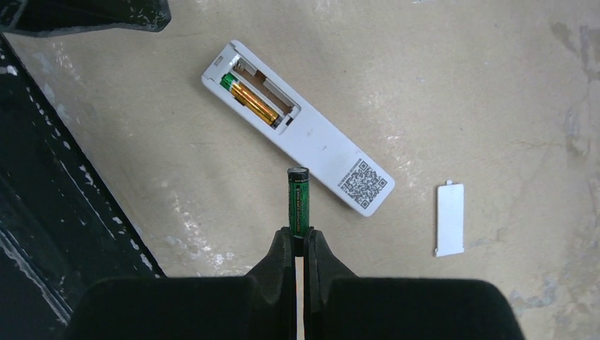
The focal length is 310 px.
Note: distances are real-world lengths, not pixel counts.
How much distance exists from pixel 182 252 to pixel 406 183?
180 millimetres

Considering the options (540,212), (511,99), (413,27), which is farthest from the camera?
(540,212)

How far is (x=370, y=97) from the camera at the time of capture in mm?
231

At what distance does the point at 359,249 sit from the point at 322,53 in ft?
0.50

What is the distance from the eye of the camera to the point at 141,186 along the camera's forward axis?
21.2 cm

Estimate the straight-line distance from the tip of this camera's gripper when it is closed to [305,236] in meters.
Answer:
0.02

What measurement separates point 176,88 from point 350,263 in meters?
0.18

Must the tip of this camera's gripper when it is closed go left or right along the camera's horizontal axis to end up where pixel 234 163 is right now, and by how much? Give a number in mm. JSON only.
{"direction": "left", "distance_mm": 49}

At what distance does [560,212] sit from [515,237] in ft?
0.17

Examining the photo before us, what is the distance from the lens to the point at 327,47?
0.22m

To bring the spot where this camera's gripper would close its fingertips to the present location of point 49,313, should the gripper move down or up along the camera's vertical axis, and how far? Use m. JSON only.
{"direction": "down", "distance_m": 0.068}

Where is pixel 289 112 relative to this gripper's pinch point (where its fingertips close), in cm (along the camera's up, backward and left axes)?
(6.7, -5.9, 0.9)

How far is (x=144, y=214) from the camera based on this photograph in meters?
0.21

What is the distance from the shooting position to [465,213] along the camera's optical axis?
0.861 ft

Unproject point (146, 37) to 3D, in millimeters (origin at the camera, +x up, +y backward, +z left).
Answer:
(89, -198, 104)

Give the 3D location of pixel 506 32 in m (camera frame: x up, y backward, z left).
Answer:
(0.114, -0.244, -0.162)

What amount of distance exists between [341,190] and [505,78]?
0.17 m

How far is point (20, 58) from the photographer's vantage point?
18.8 centimetres

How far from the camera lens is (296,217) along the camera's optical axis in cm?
13.9

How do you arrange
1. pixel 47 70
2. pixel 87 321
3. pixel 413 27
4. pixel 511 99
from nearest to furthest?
pixel 87 321
pixel 47 70
pixel 413 27
pixel 511 99

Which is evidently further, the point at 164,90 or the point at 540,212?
the point at 540,212

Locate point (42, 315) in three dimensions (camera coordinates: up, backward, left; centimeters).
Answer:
(-9.5, -20.6, 17.8)

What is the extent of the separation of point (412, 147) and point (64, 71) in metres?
0.25

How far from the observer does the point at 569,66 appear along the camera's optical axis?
0.852 feet

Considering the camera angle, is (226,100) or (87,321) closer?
(87,321)

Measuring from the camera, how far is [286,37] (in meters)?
0.21

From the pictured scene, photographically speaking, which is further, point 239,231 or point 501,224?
point 501,224
